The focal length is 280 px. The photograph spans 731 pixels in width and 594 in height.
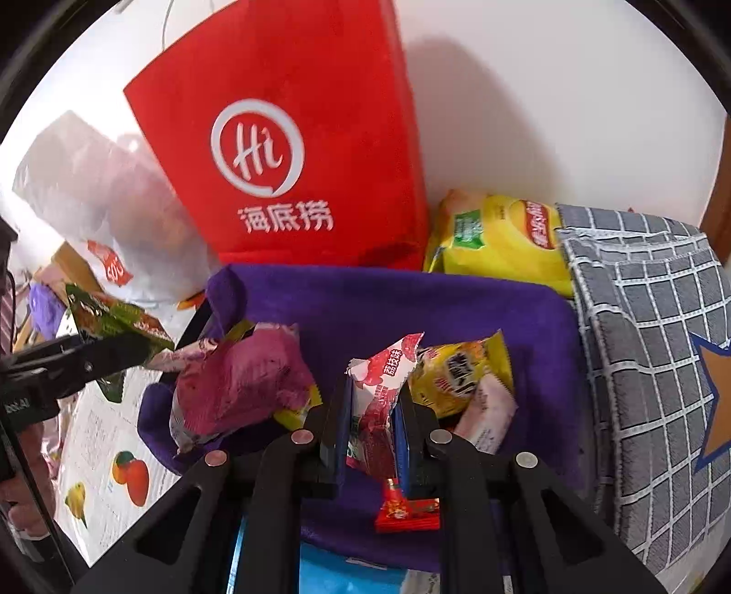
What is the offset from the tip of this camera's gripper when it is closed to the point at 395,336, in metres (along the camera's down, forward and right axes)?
(-0.016, 0.097, 0.019)

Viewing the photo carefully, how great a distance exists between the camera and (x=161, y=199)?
0.241 meters

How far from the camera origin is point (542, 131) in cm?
20.2

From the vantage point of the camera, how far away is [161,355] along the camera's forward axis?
185 millimetres

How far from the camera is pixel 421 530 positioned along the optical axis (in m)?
0.133

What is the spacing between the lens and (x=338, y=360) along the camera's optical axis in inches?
8.88

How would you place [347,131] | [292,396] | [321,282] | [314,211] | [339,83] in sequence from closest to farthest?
[339,83] < [347,131] < [292,396] < [314,211] < [321,282]

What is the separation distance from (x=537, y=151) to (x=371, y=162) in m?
0.197

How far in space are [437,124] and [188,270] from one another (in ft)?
1.067

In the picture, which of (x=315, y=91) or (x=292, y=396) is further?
(x=292, y=396)

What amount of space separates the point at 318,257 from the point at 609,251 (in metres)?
0.273

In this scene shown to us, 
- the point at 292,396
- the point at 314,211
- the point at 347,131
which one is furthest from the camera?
the point at 314,211

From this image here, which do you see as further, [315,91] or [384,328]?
[384,328]

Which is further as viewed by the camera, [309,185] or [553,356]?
[309,185]

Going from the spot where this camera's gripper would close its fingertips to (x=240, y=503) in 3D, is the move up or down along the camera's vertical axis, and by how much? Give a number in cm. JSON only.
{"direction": "down", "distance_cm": 2.0}

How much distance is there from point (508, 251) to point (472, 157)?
115 mm

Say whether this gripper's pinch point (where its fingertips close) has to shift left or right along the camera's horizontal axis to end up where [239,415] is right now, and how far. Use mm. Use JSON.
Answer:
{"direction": "left", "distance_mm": 81}

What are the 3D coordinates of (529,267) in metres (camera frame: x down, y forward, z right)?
(-0.037, 0.212, 0.136)

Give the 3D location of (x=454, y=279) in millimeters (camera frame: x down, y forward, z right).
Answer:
(-25, 218, 67)

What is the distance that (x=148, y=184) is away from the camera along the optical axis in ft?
0.736

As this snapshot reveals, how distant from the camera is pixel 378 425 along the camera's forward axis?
0.342 ft

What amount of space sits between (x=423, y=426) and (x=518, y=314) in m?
0.155

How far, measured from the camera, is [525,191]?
0.262 m

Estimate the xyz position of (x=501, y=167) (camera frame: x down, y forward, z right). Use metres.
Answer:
(-0.153, 0.249, 0.139)

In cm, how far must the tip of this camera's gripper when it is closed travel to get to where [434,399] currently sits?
5.2

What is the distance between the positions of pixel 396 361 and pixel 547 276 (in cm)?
17.6

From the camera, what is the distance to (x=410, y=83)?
0.655 feet
